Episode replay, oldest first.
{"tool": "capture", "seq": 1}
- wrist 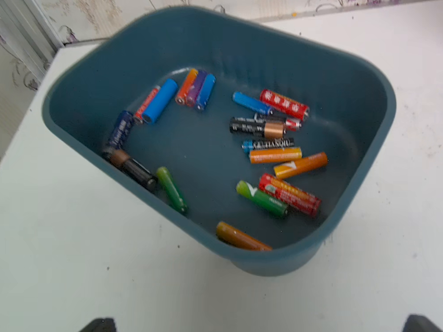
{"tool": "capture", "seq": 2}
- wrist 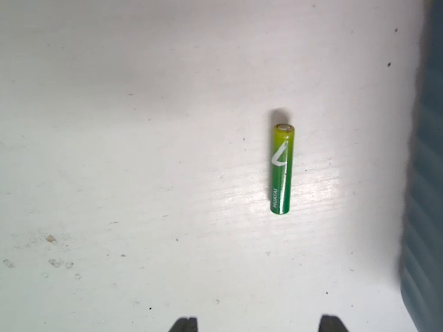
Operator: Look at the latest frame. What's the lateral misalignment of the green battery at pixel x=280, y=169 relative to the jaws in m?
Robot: Right: 0.009 m.
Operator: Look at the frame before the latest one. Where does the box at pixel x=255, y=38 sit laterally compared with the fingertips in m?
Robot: Left: 0.006 m.
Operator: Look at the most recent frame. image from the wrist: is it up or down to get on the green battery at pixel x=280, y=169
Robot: Up.
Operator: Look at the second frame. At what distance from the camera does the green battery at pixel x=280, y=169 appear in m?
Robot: 0.140 m.
